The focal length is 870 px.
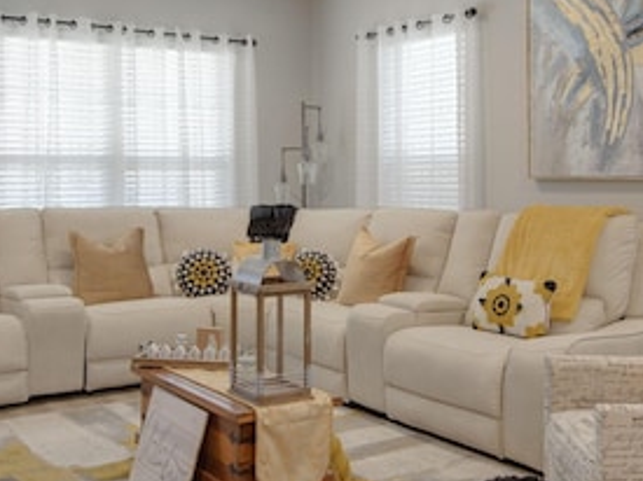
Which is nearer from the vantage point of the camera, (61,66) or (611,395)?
(611,395)

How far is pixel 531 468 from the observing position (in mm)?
3437

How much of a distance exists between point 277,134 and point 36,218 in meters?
2.13

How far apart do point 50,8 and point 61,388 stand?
2.60 meters

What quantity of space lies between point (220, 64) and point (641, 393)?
14.5 ft

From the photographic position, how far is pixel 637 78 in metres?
4.33

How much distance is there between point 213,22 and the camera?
6.37m

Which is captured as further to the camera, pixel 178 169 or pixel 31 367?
pixel 178 169

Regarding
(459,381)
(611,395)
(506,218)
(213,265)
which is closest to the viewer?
(611,395)

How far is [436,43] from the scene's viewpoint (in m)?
5.61

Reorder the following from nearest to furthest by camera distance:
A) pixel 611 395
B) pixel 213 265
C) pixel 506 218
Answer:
pixel 611 395
pixel 506 218
pixel 213 265

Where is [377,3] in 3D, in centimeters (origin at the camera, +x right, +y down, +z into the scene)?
(40, -170, 612)

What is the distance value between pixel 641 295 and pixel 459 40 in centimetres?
220

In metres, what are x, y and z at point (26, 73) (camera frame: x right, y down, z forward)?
(-1.92, -1.09, 5.61)

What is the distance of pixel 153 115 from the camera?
20.0ft

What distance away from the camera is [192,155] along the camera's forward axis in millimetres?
6266

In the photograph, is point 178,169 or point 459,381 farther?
point 178,169

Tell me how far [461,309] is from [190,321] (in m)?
1.54

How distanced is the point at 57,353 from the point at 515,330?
2.35 m

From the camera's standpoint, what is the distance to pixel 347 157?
21.3 feet

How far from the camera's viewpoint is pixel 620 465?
2.21 m

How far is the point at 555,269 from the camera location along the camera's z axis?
396 centimetres

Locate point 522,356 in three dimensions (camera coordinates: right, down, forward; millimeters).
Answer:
(786, 447, 3436)
